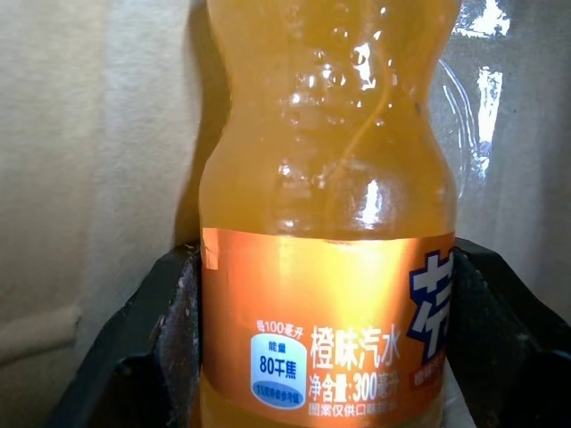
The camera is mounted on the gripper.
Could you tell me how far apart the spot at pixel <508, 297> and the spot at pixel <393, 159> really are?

approx 33 millimeters

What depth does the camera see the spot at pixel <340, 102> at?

Maybe 67 millimeters.

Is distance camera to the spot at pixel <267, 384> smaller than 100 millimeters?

Yes

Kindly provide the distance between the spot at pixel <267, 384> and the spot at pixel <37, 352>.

It's about 53 millimeters.

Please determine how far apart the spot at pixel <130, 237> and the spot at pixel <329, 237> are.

That's roughly 52 millimeters.

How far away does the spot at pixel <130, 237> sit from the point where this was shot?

88 millimeters or so.

